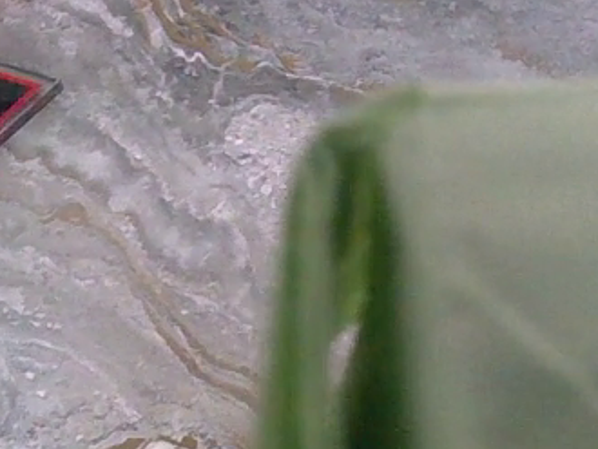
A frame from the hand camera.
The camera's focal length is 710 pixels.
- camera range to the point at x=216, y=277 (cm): 24.6
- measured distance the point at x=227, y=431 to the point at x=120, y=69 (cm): 12.9
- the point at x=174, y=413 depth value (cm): 23.6
